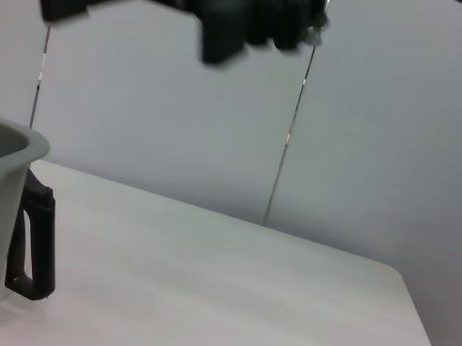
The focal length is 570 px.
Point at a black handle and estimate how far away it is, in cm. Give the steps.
Position in the image: (36, 205)
Opposite edges: (28, 298), (40, 182)
Apparent span = √((40 − 28)² + (298 − 182)²) = 117 px
Real span ≈ 9.5 cm
Depth = focal length × real span / apparent span = 570 × 9.5 / 117 = 46.3 cm
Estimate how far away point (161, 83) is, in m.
0.845
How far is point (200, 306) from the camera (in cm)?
56.0
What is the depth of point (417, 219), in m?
0.837
